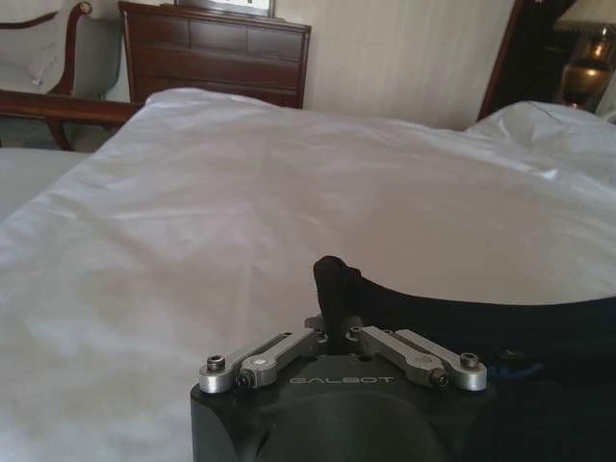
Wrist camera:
please estimate depth for point x=142, y=20
Use millimeters. 2267 mm
how far away is point x=47, y=345 from the camera in this shot
Use millimeters. 265 mm
how far away is point x=351, y=209 from the camera in this shot
Use millimeters. 542 mm
Please tell me the depth of point x=226, y=389 as seen from the camera. Use millimeters. 120 mm
